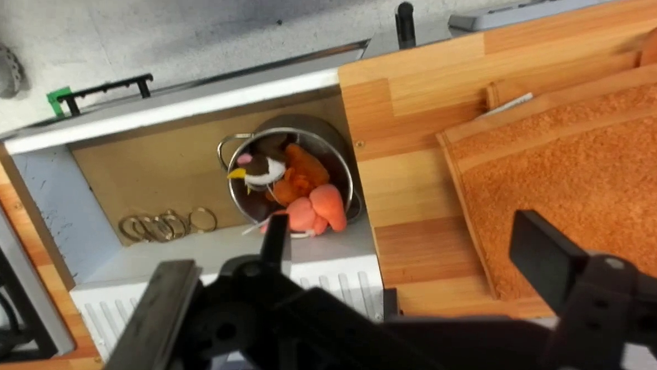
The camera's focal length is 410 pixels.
Give me the difference in range between the surface at 165,208 and the pink toy @ 326,206, the first being farther. [mm] Number only. 93
Give me the difference in range between the orange toy @ 309,170 and the surface at 505,221, the first being farther. [mm] Number only. 77
Give me the difference in range between the surface at 482,270 and the surface at 541,156, the first being farther. [mm] Number only. 50
Give me the difference in range between the surface at 120,8 and the surface at 320,68, the first being farther. [mm] Number only. 584
Distance of the metal pot @ 326,129 from the lens (mm)? Number only. 389
Is the surface at 482,153 nearer than 530 mm to the camera or not? Yep
Measure the straight-line distance from the pink toy @ 326,206 to the orange toy @ 309,170. [mm] Number only. 41
